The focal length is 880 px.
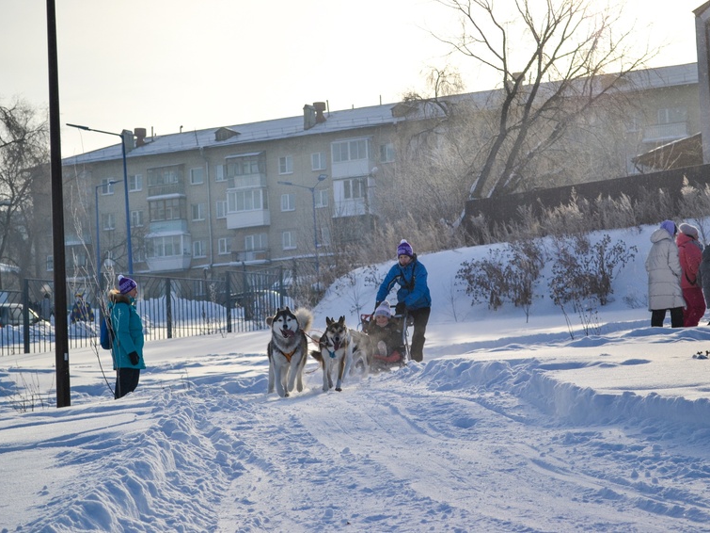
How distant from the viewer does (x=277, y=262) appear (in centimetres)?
6951

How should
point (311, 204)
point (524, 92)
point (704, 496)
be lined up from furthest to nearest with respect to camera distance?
point (311, 204)
point (524, 92)
point (704, 496)

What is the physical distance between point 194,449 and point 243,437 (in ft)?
2.73

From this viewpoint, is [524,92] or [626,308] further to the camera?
[524,92]

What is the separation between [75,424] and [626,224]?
61.0ft

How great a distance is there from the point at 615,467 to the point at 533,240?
18.6m

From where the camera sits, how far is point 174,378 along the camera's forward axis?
1395 cm

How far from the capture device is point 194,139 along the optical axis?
76.2 m

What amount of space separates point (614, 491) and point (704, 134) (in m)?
35.0

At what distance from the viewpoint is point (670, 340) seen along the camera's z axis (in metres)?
11.9

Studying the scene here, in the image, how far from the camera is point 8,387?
13.6m

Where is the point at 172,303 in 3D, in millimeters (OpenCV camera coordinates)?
(-4751, 967, 23039)

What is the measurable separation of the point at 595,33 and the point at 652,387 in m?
24.3

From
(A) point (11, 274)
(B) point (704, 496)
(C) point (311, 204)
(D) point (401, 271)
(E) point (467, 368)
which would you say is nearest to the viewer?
(B) point (704, 496)

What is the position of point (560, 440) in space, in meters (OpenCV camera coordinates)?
(1.56, 1.31, 6.65)

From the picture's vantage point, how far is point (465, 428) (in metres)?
7.52

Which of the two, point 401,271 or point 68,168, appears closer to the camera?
point 401,271

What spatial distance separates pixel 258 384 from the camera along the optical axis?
43.2 ft

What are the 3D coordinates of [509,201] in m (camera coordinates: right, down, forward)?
(4.92, -2.05, 28.07)

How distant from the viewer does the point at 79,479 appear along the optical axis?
5.40m

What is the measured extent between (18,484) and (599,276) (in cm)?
1801

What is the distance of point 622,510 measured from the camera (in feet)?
15.3

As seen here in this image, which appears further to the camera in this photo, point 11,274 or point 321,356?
point 11,274
